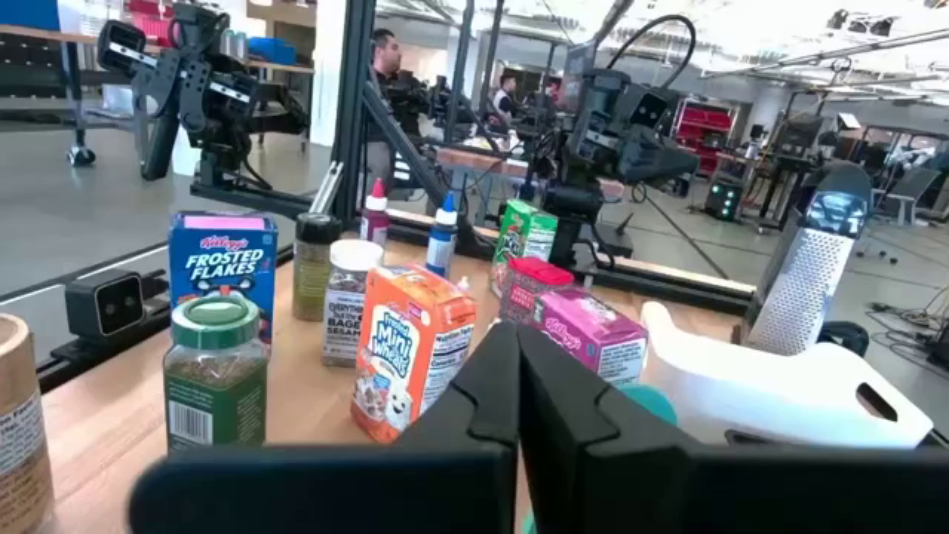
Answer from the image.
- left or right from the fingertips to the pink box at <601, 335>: right
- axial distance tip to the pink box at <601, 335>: 6.3 in
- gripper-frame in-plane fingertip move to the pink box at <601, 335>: 2.6 in right, 3.4 in down
